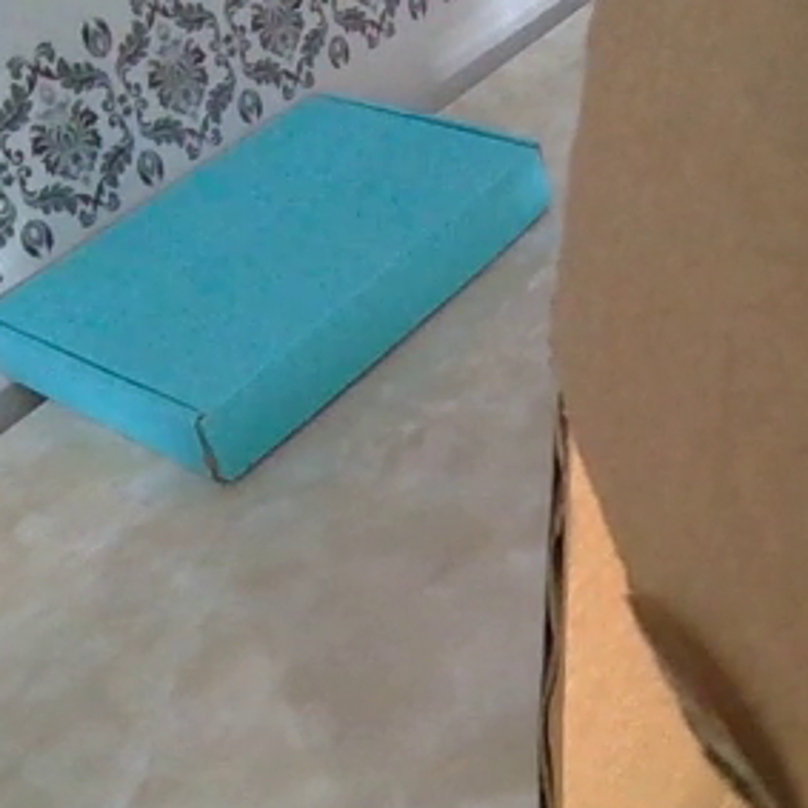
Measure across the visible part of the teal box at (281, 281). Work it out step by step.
Real size ≈ 20.7 cm
Opposite edges: (83, 411), (506, 135)
Size in the image = √((506 - 83)² + (411 - 135)²) = 505 px
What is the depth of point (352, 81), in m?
0.548
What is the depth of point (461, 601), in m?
0.339
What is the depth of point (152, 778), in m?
0.306
